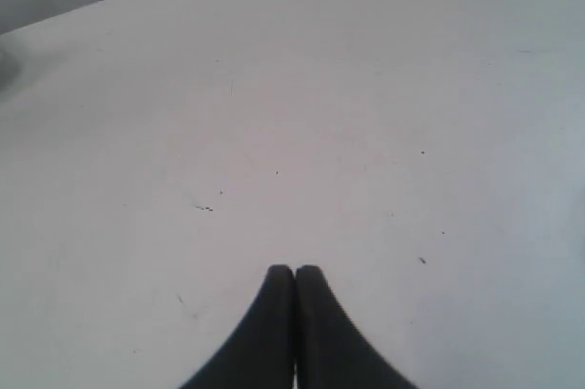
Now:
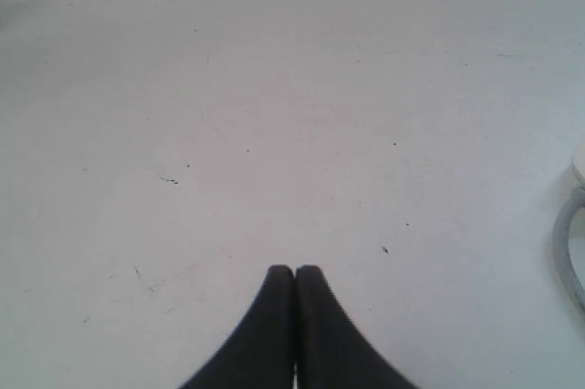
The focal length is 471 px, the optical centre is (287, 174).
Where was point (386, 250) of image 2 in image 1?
[421, 260]
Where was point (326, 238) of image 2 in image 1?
[360, 252]
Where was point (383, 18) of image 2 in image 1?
[399, 29]
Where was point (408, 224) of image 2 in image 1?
[442, 232]
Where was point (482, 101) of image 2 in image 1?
[508, 100]
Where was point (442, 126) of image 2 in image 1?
[469, 131]
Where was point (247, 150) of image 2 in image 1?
[276, 172]
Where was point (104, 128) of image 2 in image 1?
[138, 164]
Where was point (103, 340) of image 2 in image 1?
[152, 369]
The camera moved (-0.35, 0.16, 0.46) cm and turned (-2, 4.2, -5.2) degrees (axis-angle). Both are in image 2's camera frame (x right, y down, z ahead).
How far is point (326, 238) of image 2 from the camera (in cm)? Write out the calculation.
Match in image 1: (360, 252)
Lens distortion: small
Corrected for the turn = (360, 252) rotated by (2, -4.2, 5.2) degrees = (318, 239)
Disparity in x = 318 − 326 = -8 px, too small to triangulate
Estimated depth ≈ 24.4 cm
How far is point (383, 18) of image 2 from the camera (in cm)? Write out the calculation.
Match in image 1: (399, 29)
Lens distortion: small
Corrected for the turn = (399, 29) rotated by (2, -4.2, 5.2) degrees = (377, 22)
Disparity in x = 377 − 383 = -6 px, too small to triangulate
Estimated depth ≈ 39.8 cm
